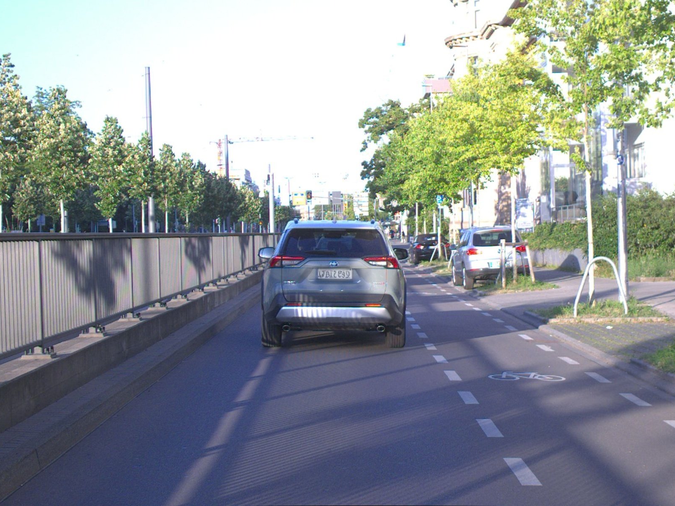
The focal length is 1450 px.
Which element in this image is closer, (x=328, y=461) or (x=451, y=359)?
(x=328, y=461)

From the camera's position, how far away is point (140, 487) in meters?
8.56

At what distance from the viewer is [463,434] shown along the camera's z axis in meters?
10.8

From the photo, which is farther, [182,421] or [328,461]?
[182,421]

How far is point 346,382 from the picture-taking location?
14440mm

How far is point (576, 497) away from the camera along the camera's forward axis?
831cm

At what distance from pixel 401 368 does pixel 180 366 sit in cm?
241

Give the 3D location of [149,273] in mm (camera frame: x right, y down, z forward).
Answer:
(-2229, 244, 17177)

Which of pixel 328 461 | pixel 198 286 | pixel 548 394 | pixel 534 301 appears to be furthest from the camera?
pixel 534 301

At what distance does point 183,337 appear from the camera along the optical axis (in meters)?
18.1

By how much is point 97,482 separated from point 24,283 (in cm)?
261

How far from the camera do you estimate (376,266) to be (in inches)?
684

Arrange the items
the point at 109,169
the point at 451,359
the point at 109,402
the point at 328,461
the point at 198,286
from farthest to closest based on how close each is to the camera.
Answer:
the point at 109,169, the point at 198,286, the point at 451,359, the point at 109,402, the point at 328,461

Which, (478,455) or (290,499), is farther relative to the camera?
(478,455)

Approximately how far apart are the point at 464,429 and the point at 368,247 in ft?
23.3

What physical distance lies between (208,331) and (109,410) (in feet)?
25.8

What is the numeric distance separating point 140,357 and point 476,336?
22.3 ft

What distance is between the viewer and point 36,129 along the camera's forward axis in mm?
39862

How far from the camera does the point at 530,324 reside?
2373 centimetres

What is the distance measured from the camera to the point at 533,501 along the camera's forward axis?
819 centimetres

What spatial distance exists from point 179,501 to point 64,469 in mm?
1157

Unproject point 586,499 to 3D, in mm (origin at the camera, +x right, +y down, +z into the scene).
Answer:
(1425, 1405, 8264)

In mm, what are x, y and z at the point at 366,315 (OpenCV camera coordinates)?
(350, 741, 17316)
